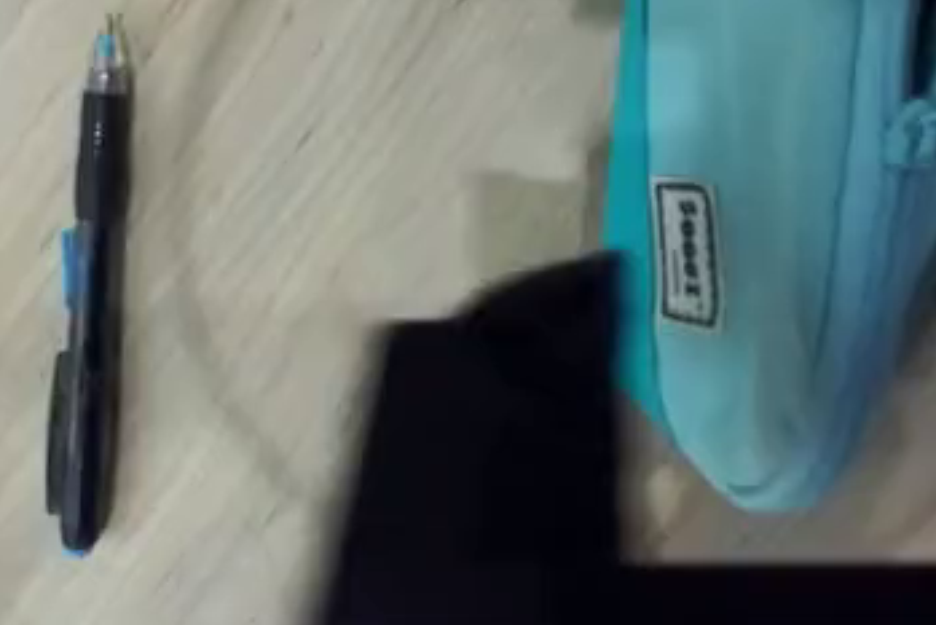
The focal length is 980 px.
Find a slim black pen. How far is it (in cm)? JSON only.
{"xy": [89, 309], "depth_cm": 26.5}
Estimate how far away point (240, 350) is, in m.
0.272
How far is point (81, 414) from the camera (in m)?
0.267
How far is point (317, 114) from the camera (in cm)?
26.2
